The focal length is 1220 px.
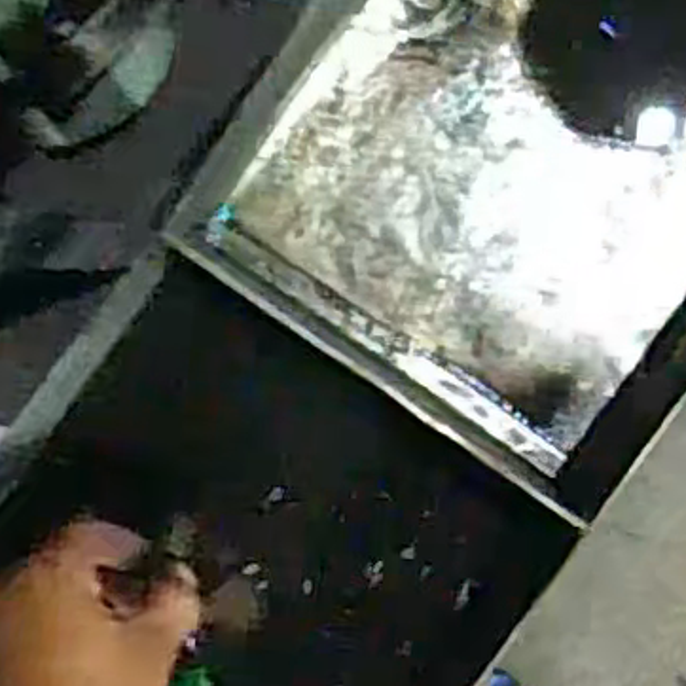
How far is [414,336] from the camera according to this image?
2.377 ft

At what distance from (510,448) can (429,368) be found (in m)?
0.07

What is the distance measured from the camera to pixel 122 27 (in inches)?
34.00

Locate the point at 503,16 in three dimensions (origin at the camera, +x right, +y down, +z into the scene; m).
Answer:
(0.095, -0.193, 0.719)

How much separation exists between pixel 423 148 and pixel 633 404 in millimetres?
196

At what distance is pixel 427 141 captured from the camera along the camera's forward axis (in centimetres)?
72.2

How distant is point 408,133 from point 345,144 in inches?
1.47

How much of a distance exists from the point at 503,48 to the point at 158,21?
0.27 metres

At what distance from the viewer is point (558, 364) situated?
28.59 inches

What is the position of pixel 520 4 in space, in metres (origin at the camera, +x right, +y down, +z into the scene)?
(0.105, -0.201, 0.720)

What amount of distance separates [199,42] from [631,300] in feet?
1.23

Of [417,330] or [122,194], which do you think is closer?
[417,330]

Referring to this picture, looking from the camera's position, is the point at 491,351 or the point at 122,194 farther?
the point at 122,194

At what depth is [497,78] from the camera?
722mm

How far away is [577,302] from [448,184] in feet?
0.34

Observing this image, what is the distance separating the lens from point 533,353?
72.7 centimetres

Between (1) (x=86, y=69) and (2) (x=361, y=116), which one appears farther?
(1) (x=86, y=69)

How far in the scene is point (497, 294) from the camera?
72.6 centimetres

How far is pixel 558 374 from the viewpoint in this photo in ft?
2.38

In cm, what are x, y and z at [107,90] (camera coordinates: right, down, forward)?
(-16.4, -17.7, 88.5)

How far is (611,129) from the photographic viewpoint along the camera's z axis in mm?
723
